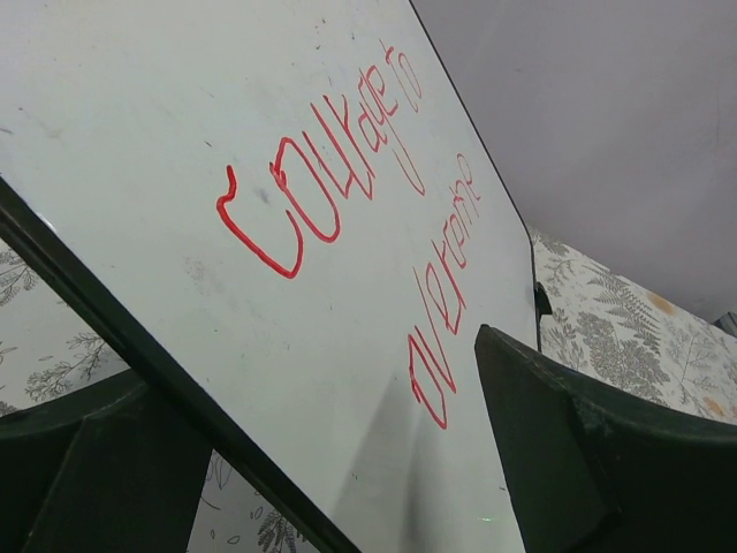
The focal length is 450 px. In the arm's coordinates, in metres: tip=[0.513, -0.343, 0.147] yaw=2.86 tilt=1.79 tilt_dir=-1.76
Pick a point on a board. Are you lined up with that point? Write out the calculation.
Board: pixel (257, 189)
Spot straight below the gripper: (355, 335)
Gap right in the image ≈ -0.044 m
Gap up in the image ≈ 0.014 m
Image right, in the arm's axes = (cos(yaw), sin(yaw)) = (cos(2.86), sin(2.86)) = (-0.961, 0.278)
Image up, in the arm's axes = (-sin(yaw), cos(yaw)) = (-0.278, -0.961)
Move = gap right · image right + gap up · image up = -0.044 · (-0.961, 0.278) + 0.014 · (-0.278, -0.961) = (0.038, -0.026) m
Goal = tip + move = (0.513, -0.343) + (0.038, -0.026) = (0.551, -0.369) m
Length of the move = √(0.038² + (-0.026)²) = 0.046 m
Lined up (within 0.02 m)? 0.046 ≥ 0.02, so no
